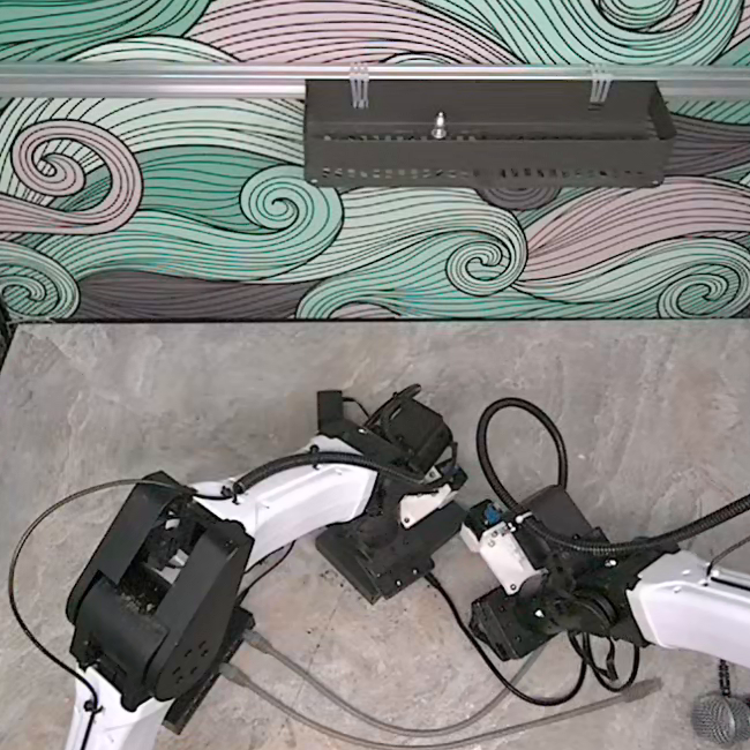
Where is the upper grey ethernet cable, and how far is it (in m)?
(332, 692), 0.886 m
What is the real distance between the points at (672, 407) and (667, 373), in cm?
6.3
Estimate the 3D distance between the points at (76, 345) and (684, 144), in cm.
88.0
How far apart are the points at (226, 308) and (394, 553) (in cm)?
52.5
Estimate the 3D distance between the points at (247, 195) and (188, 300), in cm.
19.5
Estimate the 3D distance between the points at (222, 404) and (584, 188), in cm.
57.2
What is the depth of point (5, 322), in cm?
127.1
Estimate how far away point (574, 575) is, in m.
0.718
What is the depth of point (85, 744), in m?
0.588
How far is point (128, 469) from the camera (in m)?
1.075
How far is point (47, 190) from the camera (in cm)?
112.3
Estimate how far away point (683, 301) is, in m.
1.279
